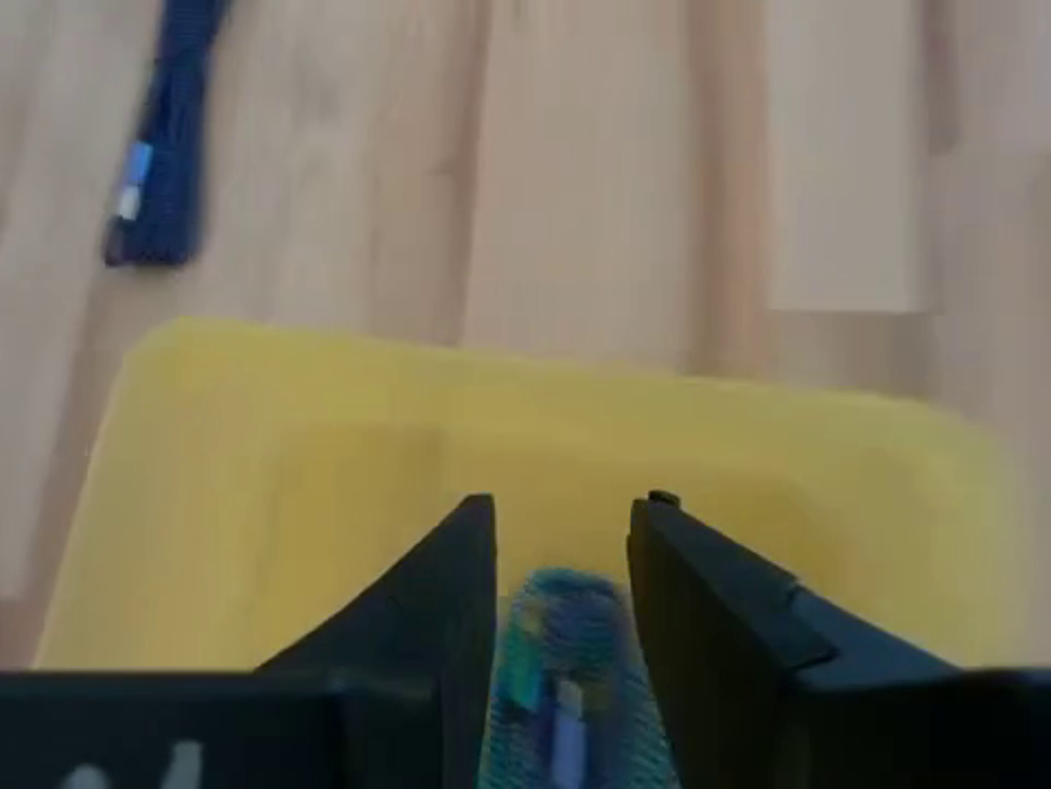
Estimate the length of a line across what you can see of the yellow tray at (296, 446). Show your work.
Actual size: about 27.1 cm
Edge pixels: (84, 494), (1003, 494)
Size in pixels = 1003 - 84 = 919 px
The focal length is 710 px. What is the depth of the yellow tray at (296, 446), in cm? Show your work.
Depth = focal length * actual size / size in pixels = 710 * 27.1 / 919 = 20.9 cm
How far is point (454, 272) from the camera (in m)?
0.225
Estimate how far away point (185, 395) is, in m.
0.233
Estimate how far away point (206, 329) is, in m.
0.238
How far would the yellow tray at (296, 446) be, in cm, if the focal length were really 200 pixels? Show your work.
Depth = focal length * actual size / size in pixels = 200 * 27.1 / 919 = 5.9 cm
